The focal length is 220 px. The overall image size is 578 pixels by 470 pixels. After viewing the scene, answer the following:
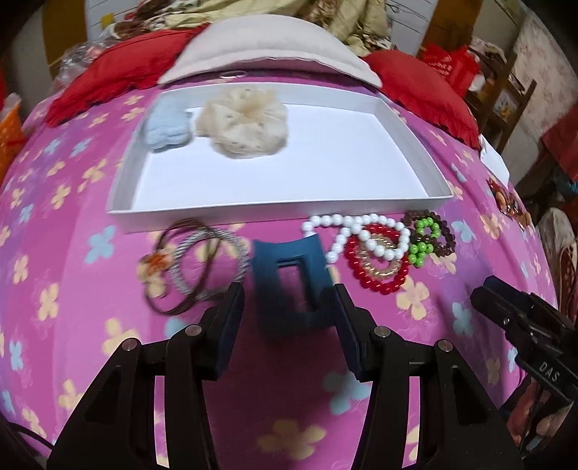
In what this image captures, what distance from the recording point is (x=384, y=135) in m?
0.284

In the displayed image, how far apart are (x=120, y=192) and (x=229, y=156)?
0.113 m

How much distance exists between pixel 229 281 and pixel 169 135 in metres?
0.163

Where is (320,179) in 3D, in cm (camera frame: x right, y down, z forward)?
(3.4, -5.6, 21.3)

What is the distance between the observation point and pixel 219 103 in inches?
7.71

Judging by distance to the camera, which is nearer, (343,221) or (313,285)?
(313,285)

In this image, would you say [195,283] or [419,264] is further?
[419,264]

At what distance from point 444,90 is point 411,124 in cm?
22.3

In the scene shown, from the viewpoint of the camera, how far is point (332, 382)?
0.128m

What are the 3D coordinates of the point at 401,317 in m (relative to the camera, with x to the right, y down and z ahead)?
(0.094, 0.066, 0.156)

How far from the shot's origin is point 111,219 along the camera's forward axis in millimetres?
162

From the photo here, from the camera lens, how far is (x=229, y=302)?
0.098 meters

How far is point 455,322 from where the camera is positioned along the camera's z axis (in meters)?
0.158

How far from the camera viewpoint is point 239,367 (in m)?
0.127

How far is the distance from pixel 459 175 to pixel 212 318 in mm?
369

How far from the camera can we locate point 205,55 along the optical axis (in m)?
0.277

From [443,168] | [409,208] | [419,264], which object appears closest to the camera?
[419,264]

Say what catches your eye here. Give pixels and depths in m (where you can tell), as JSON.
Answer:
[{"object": "pale blue fluffy hair tie", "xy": [166, 126]}, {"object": "cream scrunchie", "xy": [242, 122], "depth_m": 0.201}, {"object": "white tray", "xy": [275, 213], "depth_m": 0.171}]
